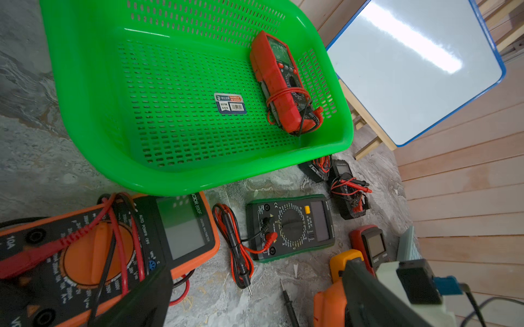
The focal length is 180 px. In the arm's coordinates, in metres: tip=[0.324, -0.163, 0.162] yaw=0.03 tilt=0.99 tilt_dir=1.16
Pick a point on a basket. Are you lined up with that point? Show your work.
Basket: pixel (144, 58)
Spot straight below the gripper: (199, 260)
Gap right in the image ≈ -0.089 m
Gap up in the image ≈ 0.231 m
Image right, in the arm's axes = (cos(yaw), sin(yaw)) = (cos(0.03), sin(0.03)) = (1.000, 0.030)
Image up, in the arm's axes = (-sin(yaw), cos(yaw)) = (-0.030, 1.000)
Move = gap right × image right + gap up × image up = -0.089 × (1.000, 0.030) + 0.231 × (-0.030, 1.000) = (-0.096, 0.228) m
Target = tip + move = (0.324, -0.163) + (-0.096, 0.228) = (0.228, 0.065) m
Length of the move = √((-0.096)² + 0.228²) = 0.247 m
Lined up (within 0.02 m)? 0.247 ≥ 0.02, so no
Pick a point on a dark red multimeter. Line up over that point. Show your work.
Dark red multimeter: pixel (366, 237)
Spot straight below the gripper: (199, 260)
Gap right in the image ≈ 0.327 m
Gap up in the image ≈ 0.026 m
Image right, in the arm's axes = (cos(yaw), sin(yaw)) = (cos(0.03), sin(0.03)) = (1.000, 0.030)
Image up, in the arm's axes = (-sin(yaw), cos(yaw)) = (-0.030, 1.000)
Move = gap right × image right + gap up × image up = 0.327 × (1.000, 0.030) + 0.026 × (-0.030, 1.000) = (0.326, 0.036) m
Target = tip + move = (0.324, -0.163) + (0.326, 0.036) = (0.650, -0.127) m
Length of the move = √(0.326² + 0.036²) = 0.328 m
Already lined up (within 0.02 m)? 0.328 ≥ 0.02, so no
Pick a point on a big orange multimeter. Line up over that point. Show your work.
Big orange multimeter: pixel (57, 287)
Spot straight below the gripper: (199, 260)
Gap right in the image ≈ -0.093 m
Gap up in the image ≈ -0.013 m
Image right, in the arm's axes = (cos(yaw), sin(yaw)) = (cos(0.03), sin(0.03)) = (1.000, 0.030)
Image up, in the arm's axes = (-sin(yaw), cos(yaw)) = (-0.030, 1.000)
Move = gap right × image right + gap up × image up = -0.093 × (1.000, 0.030) + (-0.013) × (-0.030, 1.000) = (-0.093, -0.016) m
Target = tip + move = (0.324, -0.163) + (-0.093, -0.016) = (0.231, -0.179) m
Length of the move = √((-0.093)² + (-0.016)²) = 0.094 m
Already lined up (within 0.02 m)? 0.094 ≥ 0.02, so no
